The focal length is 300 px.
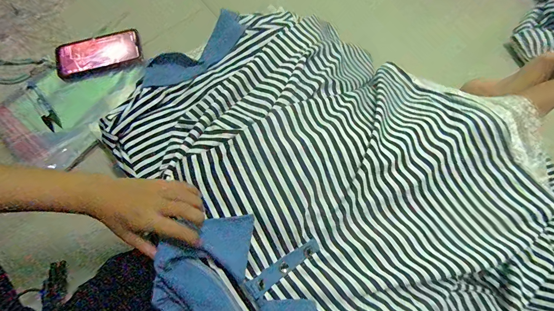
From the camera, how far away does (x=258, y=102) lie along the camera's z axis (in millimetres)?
444

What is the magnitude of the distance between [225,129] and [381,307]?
12.27 inches

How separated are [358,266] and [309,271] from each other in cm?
6.5

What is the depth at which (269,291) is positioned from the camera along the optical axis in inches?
14.26

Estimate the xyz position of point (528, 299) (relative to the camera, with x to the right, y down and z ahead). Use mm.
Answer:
(370, 213, 438)

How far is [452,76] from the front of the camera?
0.869 m

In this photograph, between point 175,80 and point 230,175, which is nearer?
point 230,175

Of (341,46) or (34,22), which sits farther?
(34,22)

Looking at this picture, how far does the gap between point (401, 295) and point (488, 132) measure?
0.276 m

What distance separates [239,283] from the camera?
0.354 meters

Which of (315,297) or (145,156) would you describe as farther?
(145,156)

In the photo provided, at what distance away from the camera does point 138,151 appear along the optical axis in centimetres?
46.9

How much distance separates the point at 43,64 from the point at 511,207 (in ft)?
2.859

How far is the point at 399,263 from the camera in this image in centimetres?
39.7

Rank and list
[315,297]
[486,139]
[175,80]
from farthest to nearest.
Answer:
[175,80]
[486,139]
[315,297]

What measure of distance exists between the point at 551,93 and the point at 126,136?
689 millimetres

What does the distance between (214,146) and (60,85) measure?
1.330 feet

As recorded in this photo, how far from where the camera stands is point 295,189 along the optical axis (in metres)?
0.394

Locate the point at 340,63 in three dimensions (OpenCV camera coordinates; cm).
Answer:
(11.0, -16.0, 51.7)

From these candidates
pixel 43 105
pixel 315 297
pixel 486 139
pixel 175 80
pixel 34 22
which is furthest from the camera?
pixel 34 22

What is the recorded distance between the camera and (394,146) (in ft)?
1.379

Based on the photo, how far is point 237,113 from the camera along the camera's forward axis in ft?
1.421

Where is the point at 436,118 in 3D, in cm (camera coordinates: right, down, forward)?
(24.2, -5.6, 45.1)
